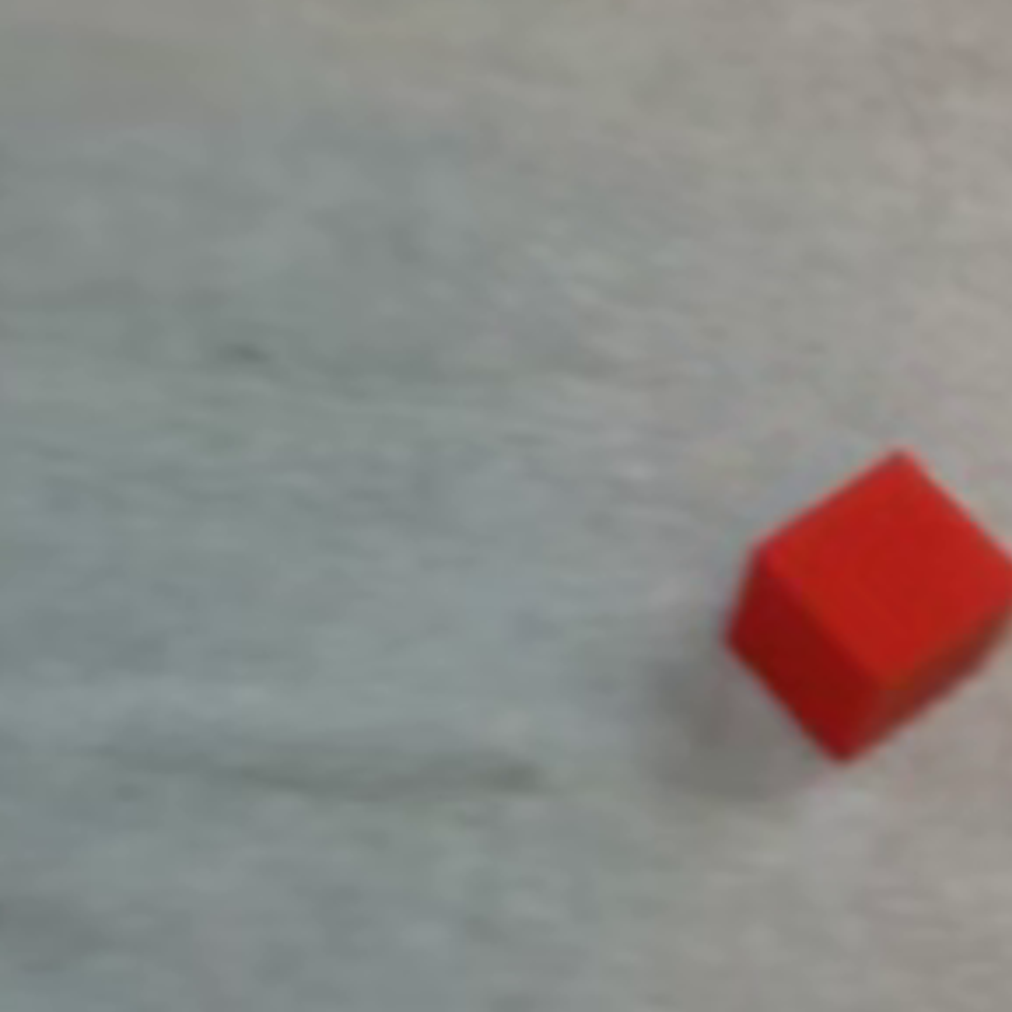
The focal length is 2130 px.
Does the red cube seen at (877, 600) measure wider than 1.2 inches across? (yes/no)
yes
